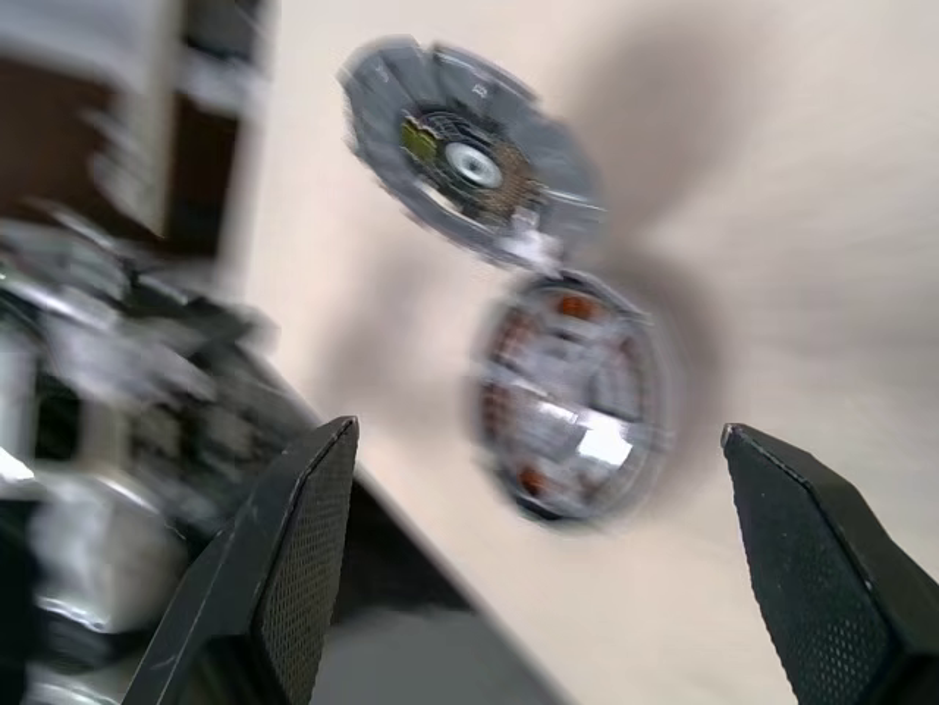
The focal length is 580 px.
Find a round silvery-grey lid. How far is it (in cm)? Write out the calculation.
Location: (458, 140)
Edges: (365, 47), (570, 251)
Span in the image = √((570 - 365)² + (251 - 47)²) = 289 px
Real span ≈ 7.8 cm
Distance from the camera = focal length · real span / span in the image = 580 · 7.8 / 289 = 15.7 cm
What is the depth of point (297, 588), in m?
0.070
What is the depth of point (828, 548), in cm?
7.2
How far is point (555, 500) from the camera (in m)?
0.180
